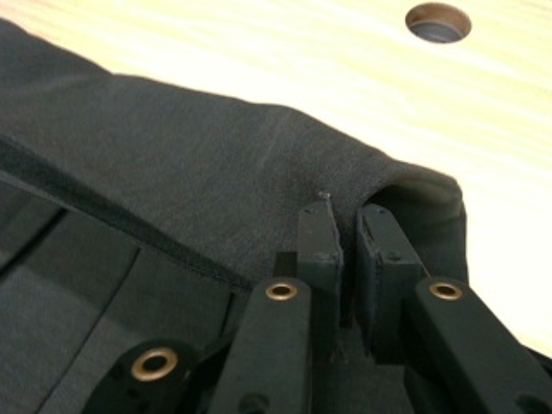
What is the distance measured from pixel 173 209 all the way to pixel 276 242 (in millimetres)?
52

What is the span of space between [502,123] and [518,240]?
82mm

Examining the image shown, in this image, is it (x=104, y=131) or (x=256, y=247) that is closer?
(x=256, y=247)

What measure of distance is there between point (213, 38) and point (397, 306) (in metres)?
0.27

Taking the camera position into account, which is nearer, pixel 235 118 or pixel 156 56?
pixel 235 118

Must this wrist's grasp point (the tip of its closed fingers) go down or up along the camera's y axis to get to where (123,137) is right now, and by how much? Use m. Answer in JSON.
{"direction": "up", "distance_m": 0.044}

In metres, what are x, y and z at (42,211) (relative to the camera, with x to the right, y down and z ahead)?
(-0.130, 0.002, 0.221)

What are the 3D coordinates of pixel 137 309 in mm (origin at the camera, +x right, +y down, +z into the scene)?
(-67, 50, 189)

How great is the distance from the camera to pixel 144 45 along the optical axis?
29.0 cm

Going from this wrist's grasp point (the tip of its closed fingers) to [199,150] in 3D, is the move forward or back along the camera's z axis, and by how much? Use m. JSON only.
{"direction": "forward", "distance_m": 0.083}

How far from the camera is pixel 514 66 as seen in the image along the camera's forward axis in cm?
24.7

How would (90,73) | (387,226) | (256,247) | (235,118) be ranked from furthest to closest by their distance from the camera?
(90,73) → (235,118) → (256,247) → (387,226)

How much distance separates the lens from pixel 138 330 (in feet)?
0.60

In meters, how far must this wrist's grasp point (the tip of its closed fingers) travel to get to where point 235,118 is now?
0.11

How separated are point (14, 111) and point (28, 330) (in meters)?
0.12

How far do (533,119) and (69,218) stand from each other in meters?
0.28

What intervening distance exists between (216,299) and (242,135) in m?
0.08

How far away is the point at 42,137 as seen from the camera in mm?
210

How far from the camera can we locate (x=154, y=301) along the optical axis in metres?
0.19

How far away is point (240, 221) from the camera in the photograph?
16.9 centimetres

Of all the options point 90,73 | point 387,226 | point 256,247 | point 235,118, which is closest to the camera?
point 387,226

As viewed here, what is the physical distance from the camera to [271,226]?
0.541 ft

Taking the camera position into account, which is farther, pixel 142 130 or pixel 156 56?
pixel 156 56

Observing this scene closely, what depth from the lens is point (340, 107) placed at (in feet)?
0.80

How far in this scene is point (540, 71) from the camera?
243 millimetres

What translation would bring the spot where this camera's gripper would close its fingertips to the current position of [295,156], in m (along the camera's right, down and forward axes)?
(-0.009, -0.030, 0.065)

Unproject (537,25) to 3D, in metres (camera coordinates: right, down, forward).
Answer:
(0.198, -0.138, 0.266)
